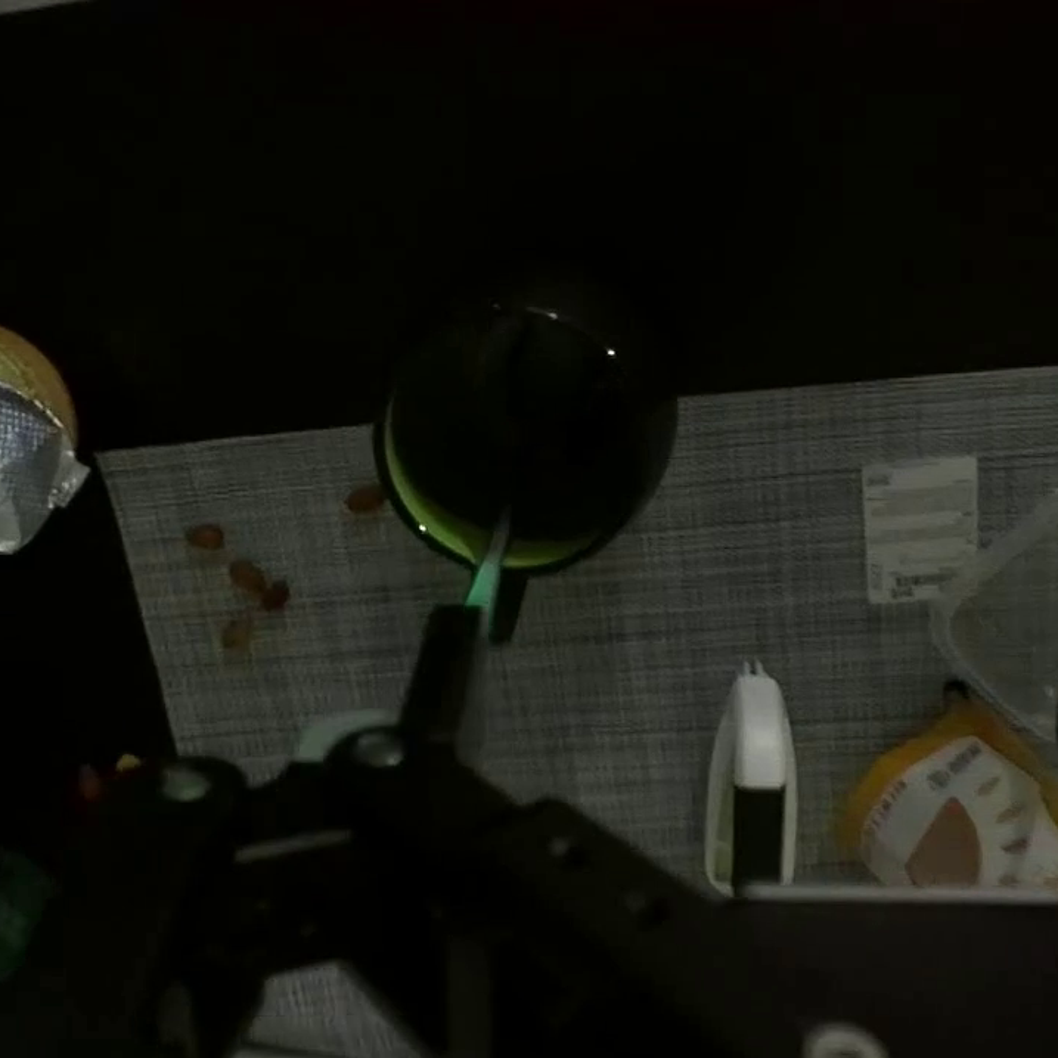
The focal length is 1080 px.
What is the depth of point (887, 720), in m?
0.48
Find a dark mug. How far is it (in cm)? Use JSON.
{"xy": [530, 410], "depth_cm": 35.1}
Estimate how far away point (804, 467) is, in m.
0.44
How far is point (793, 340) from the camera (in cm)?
42.6
